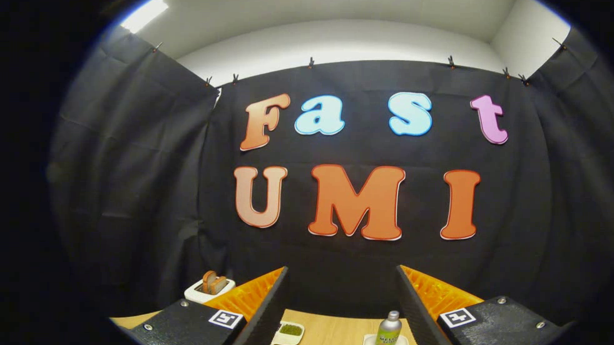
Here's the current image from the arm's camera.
[request] What depth does the camera see the surface at (x=350, y=100) at?
[reply] 81.8 cm
[request] Camera distance of the surface at (x=291, y=171)?
[reply] 85.0 cm
[request] Is the surface at (x=373, y=264) in excess of 47 cm from the lens?
[reply] yes
